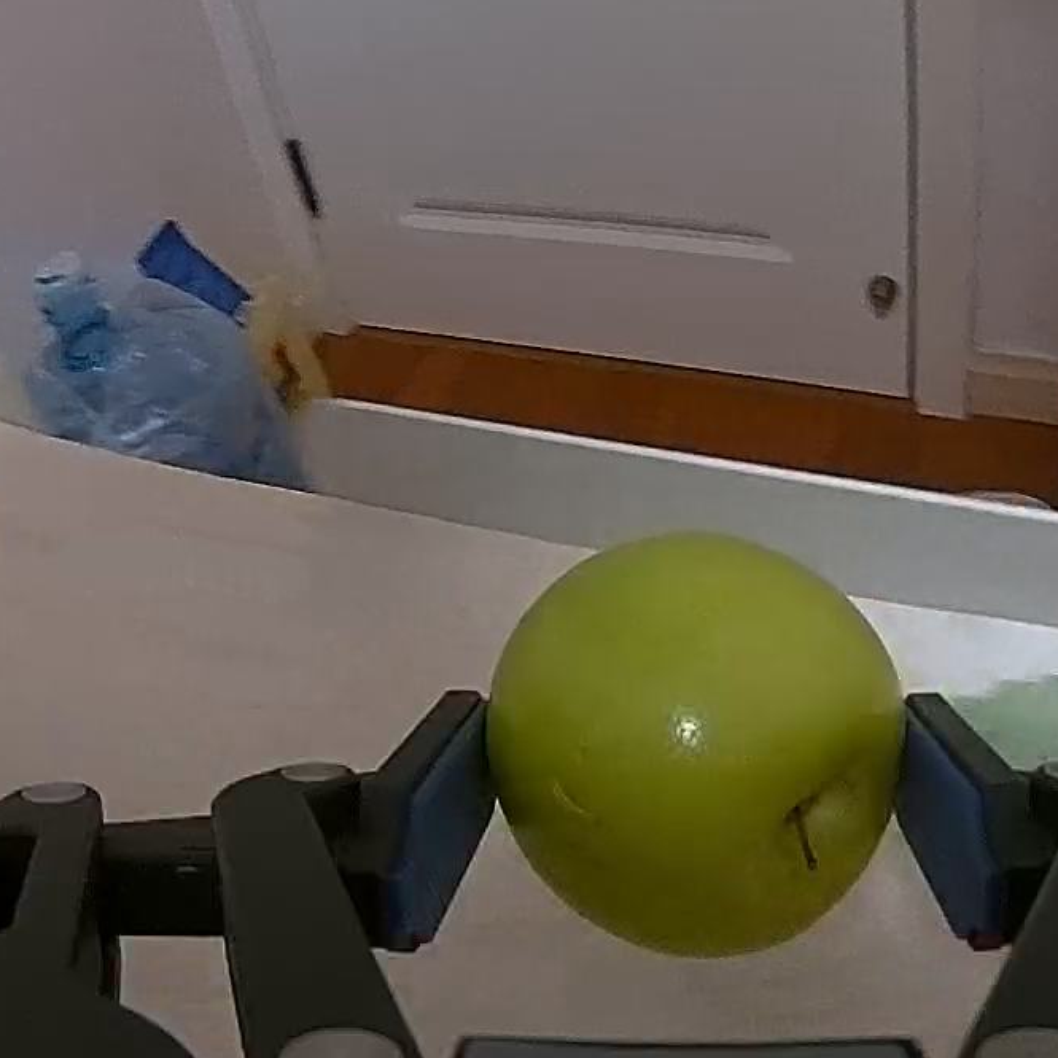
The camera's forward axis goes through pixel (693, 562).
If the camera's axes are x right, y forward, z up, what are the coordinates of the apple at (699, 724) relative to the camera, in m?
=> (0.001, 0.114, -0.028)
